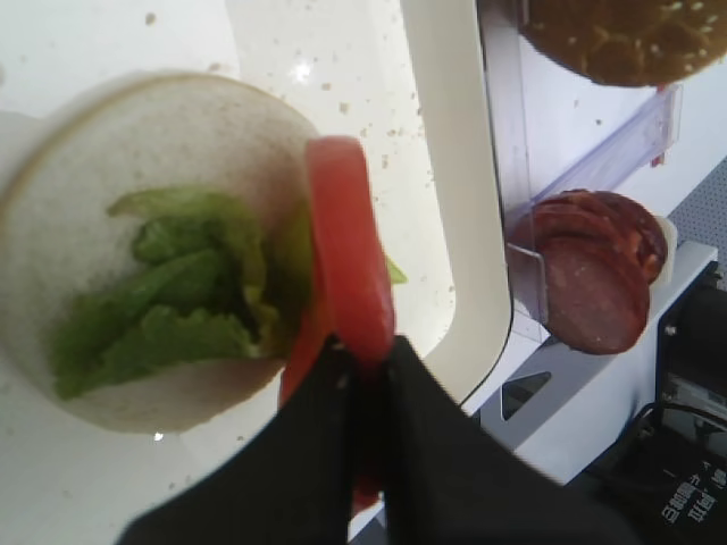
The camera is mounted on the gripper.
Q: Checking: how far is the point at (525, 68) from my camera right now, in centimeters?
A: 23.4 centimeters
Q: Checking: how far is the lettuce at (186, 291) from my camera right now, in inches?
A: 5.1 inches
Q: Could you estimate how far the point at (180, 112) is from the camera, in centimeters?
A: 13.1 centimeters
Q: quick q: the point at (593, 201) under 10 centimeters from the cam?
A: no
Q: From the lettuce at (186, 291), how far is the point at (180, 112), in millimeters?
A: 42 millimeters
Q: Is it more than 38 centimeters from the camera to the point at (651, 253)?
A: no
